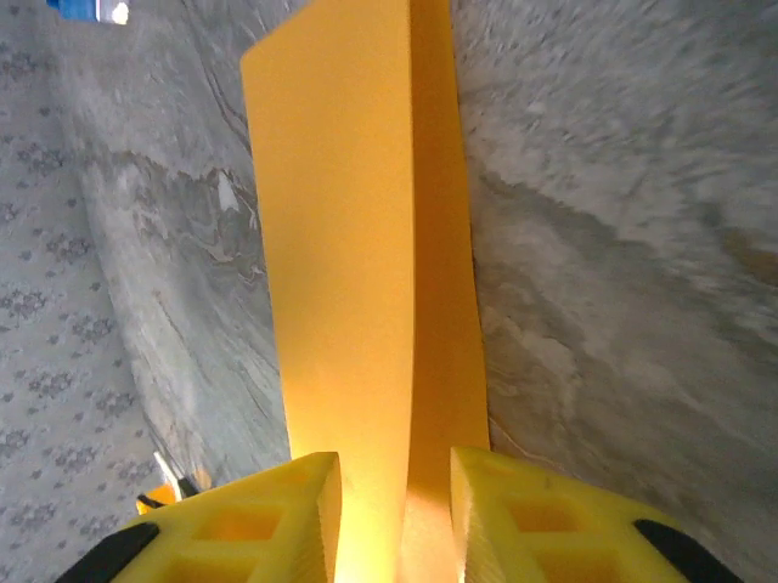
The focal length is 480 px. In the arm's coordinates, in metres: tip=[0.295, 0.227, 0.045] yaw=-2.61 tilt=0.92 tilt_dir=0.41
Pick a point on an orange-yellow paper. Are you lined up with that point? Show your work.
Orange-yellow paper: pixel (353, 84)
Where the gripper would land if lowered straight down: (500, 413)
Gap right in the picture ≈ -0.043 m
Gap up in the picture ≈ 0.074 m
Picture right, in the arm's axes = (cos(yaw), sin(yaw)) = (cos(-2.61), sin(-2.61)) = (-0.862, -0.507)
Picture up, in the arm's axes = (-sin(yaw), cos(yaw)) = (0.507, -0.862)
Move = gap right × picture right + gap up × picture up = -0.043 × (-0.862, -0.507) + 0.074 × (0.507, -0.862) = (0.075, -0.042) m
Goal = tip + move = (0.295, 0.227) + (0.075, -0.042) = (0.370, 0.185) m
Length of the move = √(0.075² + (-0.042)²) = 0.086 m
Lined up (within 0.02 m)? 0.086 ≥ 0.02, so no
